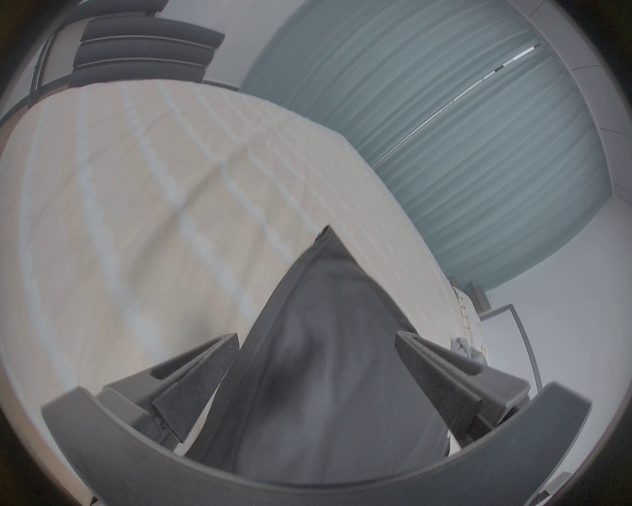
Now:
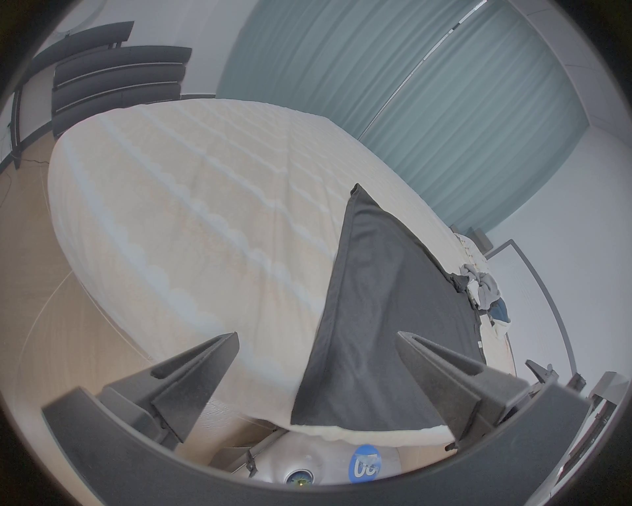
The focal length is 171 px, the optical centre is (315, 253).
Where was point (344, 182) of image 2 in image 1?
[314, 219]
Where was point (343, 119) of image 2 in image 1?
[361, 141]
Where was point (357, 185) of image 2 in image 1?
[328, 229]
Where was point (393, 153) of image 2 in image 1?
[406, 188]
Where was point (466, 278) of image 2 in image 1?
hidden
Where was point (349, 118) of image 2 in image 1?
[367, 141]
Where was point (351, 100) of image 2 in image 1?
[373, 122]
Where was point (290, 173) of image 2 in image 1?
[203, 197]
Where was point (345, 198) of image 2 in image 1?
[297, 250]
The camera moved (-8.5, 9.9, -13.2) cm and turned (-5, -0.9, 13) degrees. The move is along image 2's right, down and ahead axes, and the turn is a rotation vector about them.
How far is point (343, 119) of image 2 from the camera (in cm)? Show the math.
In image 1: (361, 141)
Lens distortion: too large to triangulate
Depth by eye ≈ 125.4 cm
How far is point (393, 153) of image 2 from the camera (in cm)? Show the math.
In image 1: (406, 188)
Lens distortion: too large to triangulate
Depth by eye ≈ 131.2 cm
